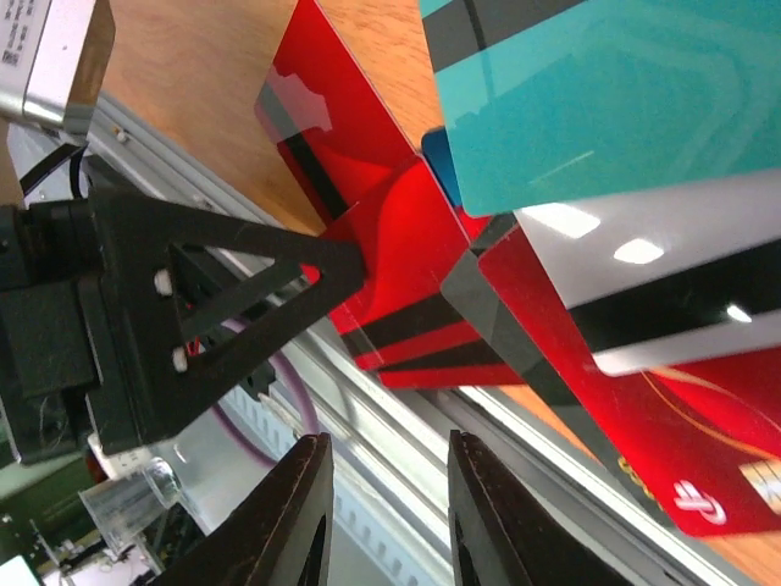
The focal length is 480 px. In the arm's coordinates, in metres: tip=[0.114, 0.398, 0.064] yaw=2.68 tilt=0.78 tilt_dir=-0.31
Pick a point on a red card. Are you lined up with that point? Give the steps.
Red card: pixel (696, 426)
Going straight down, the gripper lands at: (527, 345)
Error right in the picture ≈ 0.041 m
Error up in the picture ≈ -0.001 m
Picture right, in the arm's axes = (cos(yaw), sin(yaw)) = (cos(2.68), sin(2.68)) = (-0.895, 0.445)
Picture up, in the arm's axes = (-sin(yaw), cos(yaw)) = (-0.445, -0.895)
Move = error right × picture right + error up × picture up = 0.041 × (-0.895, 0.445) + (-0.001) × (-0.445, -0.895) = (-0.036, 0.019) m
New position = tip + move = (0.114, 0.398) + (-0.036, 0.019) = (0.078, 0.417) m
Length of the move = √((-0.036)² + 0.019²) = 0.041 m
Lined up (within 0.02 m)? 0.041 ≥ 0.02, so no
